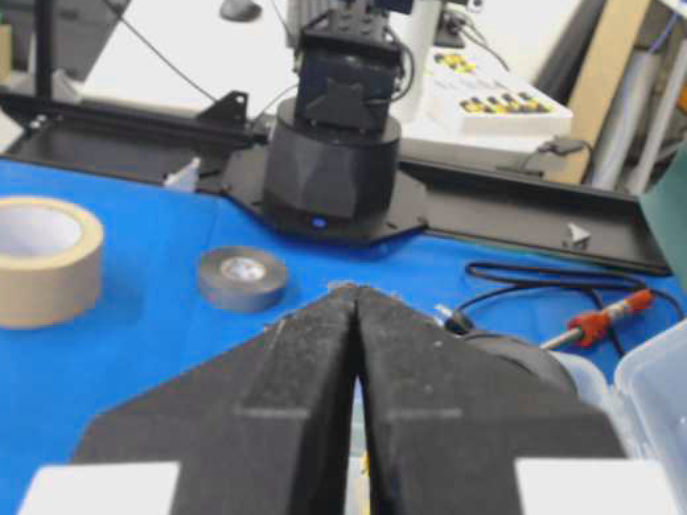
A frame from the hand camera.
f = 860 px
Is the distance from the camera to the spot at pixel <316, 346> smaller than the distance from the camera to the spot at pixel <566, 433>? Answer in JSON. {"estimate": false}
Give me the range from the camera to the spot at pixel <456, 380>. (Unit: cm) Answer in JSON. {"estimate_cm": 10.1}
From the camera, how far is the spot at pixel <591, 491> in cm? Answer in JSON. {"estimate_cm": 7.8}
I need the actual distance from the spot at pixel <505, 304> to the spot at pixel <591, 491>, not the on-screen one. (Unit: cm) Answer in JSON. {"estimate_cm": 64.6}
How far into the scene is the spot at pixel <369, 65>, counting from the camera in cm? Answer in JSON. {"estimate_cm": 69.8}
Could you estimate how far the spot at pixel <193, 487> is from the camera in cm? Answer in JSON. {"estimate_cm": 7.8}
